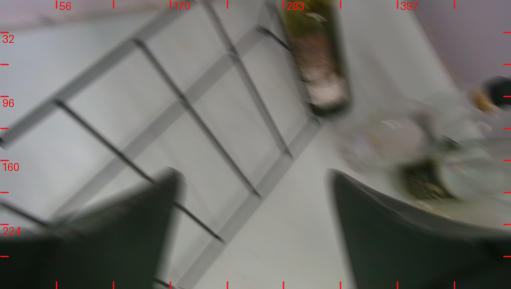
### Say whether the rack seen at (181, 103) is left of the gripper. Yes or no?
yes

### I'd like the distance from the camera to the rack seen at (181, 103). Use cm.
approx. 44.6 cm

